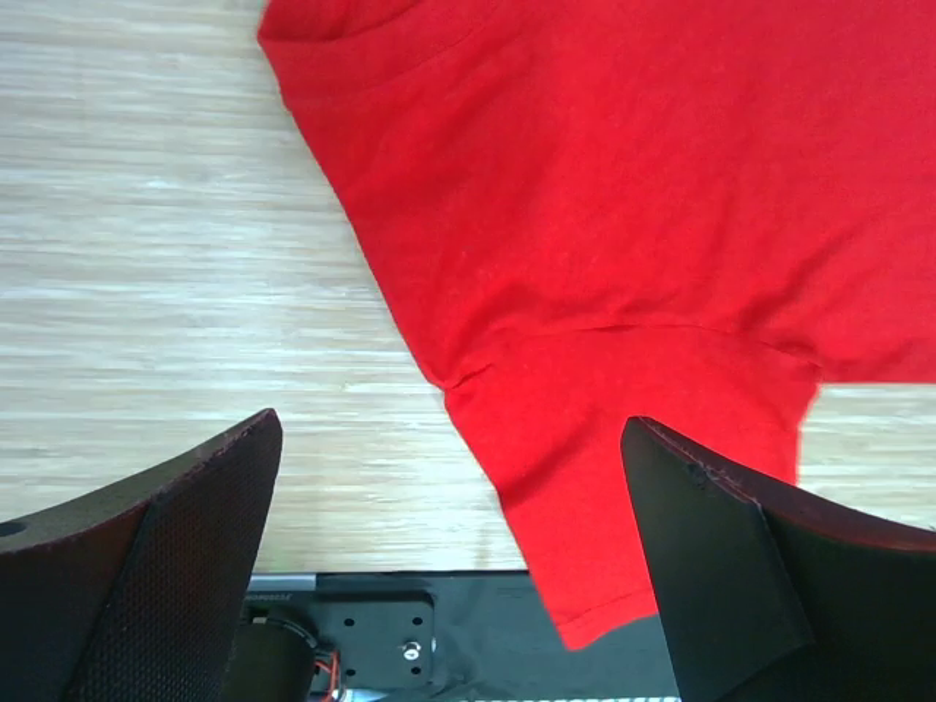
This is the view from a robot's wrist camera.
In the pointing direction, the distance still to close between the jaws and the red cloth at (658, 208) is 5.8 inches.
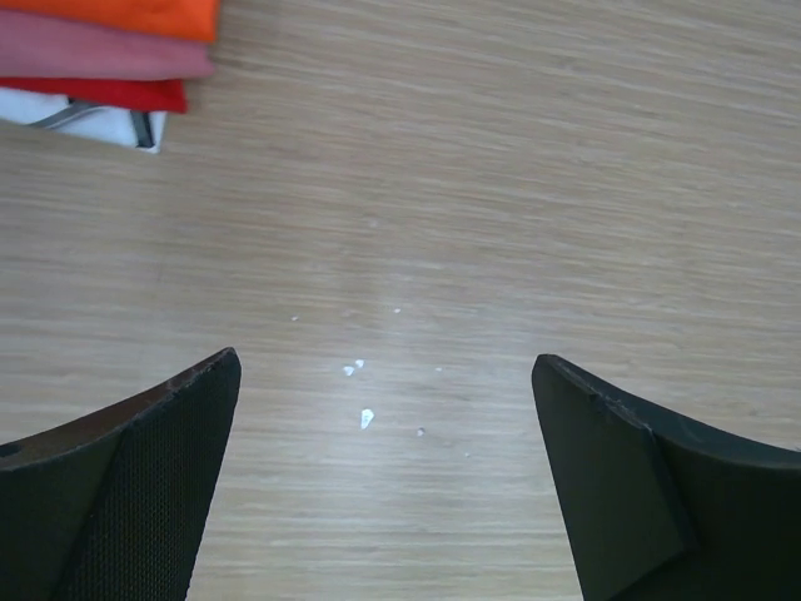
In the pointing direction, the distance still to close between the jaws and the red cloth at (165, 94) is 9.7 inches.
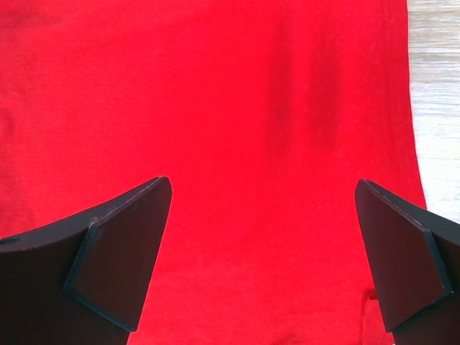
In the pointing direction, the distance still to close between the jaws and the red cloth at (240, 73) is 6.2 inches.
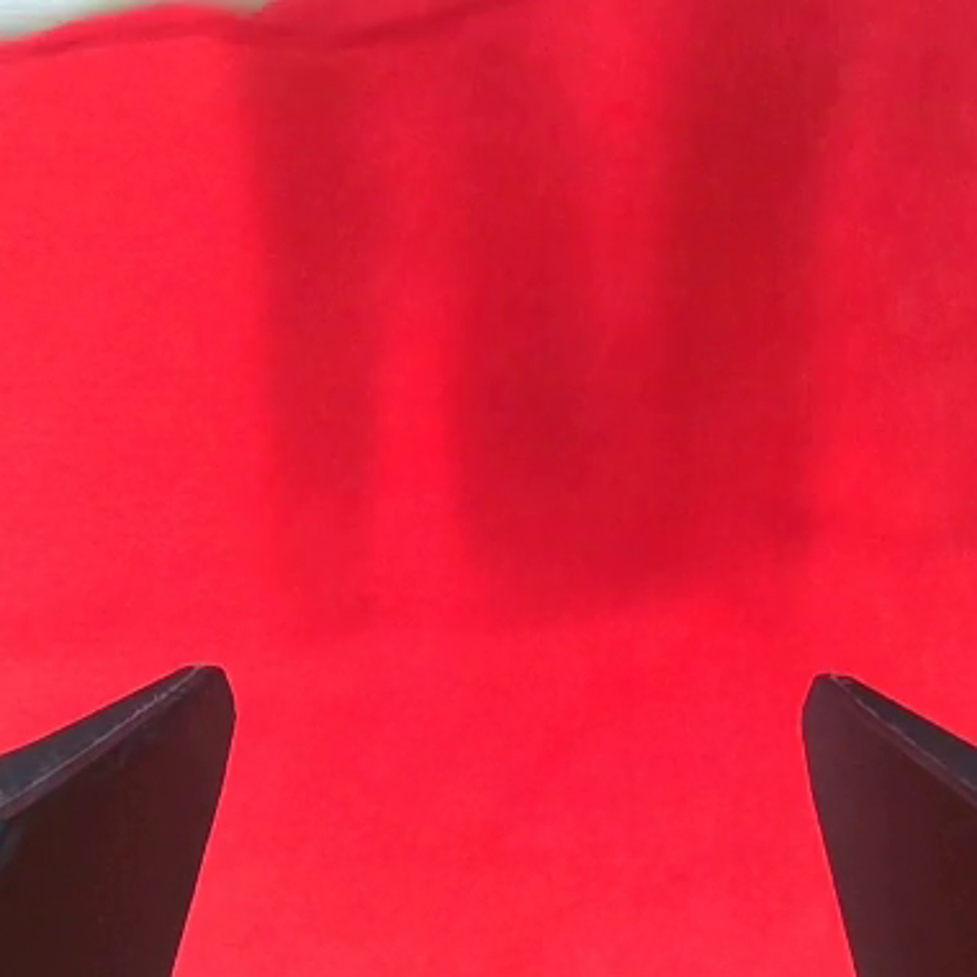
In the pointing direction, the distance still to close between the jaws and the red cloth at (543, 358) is 2.5 inches.
